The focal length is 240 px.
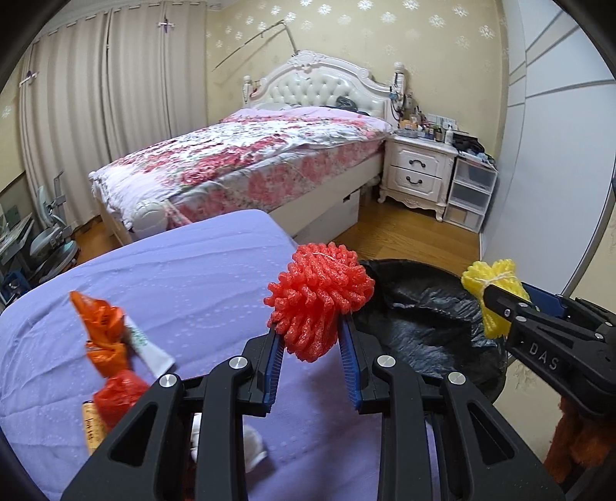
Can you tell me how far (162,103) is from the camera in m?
1.921

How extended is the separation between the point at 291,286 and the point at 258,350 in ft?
0.117

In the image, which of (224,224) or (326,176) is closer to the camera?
(224,224)

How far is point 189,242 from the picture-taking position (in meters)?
0.304

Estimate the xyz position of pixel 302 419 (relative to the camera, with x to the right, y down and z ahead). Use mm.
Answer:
(-6, 108, 133)

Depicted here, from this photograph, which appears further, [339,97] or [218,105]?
[218,105]

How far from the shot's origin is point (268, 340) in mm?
94

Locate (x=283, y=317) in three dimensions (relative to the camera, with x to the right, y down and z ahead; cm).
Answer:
(-1.3, 2.7, 10.6)

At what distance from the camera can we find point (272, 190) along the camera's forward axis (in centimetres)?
80.2

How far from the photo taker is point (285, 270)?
0.830 ft

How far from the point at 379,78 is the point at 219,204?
189.4 centimetres

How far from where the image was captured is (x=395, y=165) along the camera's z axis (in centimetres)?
156.7

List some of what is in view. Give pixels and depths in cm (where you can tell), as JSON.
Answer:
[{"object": "small labelled tube", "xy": [92, 428]}, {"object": "purple-covered table", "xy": [193, 270], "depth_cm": 25.7}, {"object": "floral bed", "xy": [239, 162], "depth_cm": 67.2}, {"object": "white nightstand", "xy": [420, 170], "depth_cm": 148.0}, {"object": "orange plastic wrapper", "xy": [102, 328]}]

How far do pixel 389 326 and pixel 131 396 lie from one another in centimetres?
38.0

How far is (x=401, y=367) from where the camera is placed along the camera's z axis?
7.2cm

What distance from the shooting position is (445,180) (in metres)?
1.415

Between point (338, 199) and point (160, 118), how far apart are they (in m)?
2.469

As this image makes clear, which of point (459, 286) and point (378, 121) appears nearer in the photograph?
point (459, 286)
